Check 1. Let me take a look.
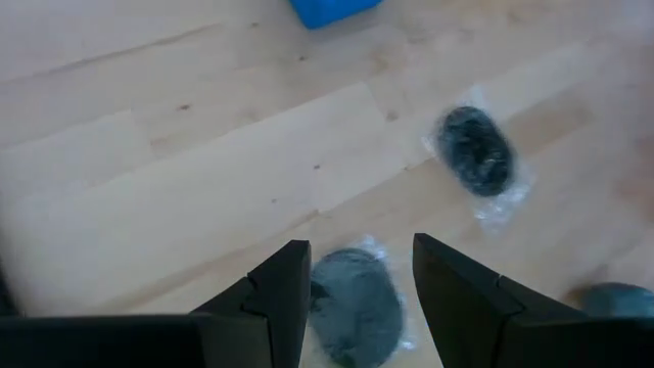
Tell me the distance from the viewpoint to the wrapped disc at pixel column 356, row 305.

269 mm

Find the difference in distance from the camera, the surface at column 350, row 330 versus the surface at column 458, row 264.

184 mm

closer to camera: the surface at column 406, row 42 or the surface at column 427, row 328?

the surface at column 427, row 328

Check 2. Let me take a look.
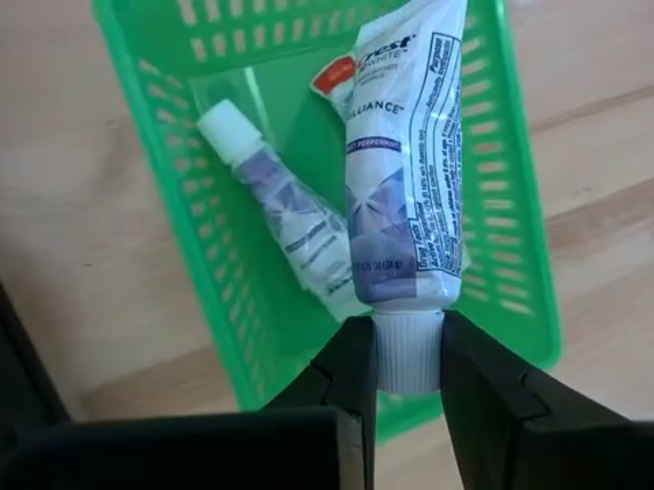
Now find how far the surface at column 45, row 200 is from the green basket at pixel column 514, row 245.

178 mm

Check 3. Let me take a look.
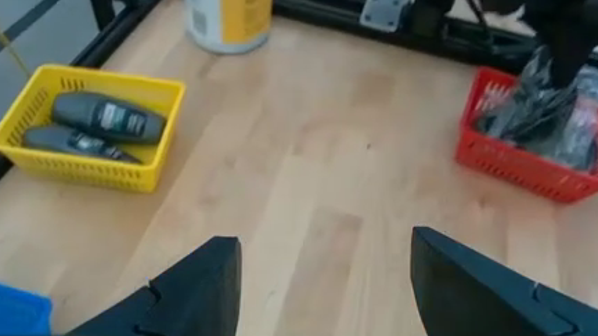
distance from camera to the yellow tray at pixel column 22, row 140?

407 mm

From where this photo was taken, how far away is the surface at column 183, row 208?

427 mm

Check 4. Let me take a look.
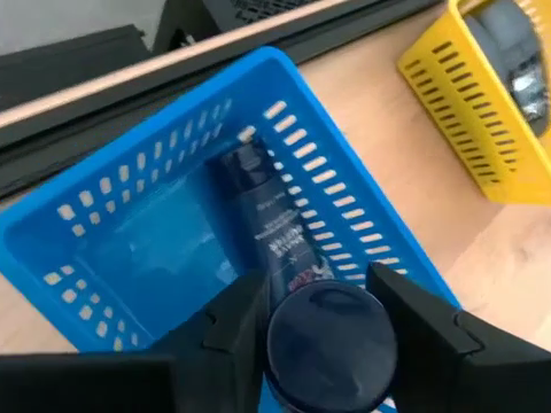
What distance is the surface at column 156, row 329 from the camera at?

151 mm

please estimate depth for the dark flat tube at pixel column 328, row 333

82 mm

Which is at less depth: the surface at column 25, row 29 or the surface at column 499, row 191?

the surface at column 499, row 191

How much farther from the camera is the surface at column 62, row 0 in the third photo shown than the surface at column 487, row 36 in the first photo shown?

1615 mm

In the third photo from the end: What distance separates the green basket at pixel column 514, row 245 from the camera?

159 mm

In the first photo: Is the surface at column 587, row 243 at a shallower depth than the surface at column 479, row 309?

nope

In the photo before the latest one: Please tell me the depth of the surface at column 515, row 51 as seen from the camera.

582 mm

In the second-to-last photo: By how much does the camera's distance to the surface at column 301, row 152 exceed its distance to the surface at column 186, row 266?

400 mm

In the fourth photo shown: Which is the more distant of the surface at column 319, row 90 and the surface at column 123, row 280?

the surface at column 319, row 90

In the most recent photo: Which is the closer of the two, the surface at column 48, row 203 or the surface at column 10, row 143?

the surface at column 48, row 203

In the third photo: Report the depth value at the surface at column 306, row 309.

380 mm

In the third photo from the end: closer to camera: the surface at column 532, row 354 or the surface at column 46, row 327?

the surface at column 532, row 354

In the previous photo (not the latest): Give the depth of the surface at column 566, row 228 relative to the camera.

458 mm

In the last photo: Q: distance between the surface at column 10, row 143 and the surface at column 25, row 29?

1011 mm

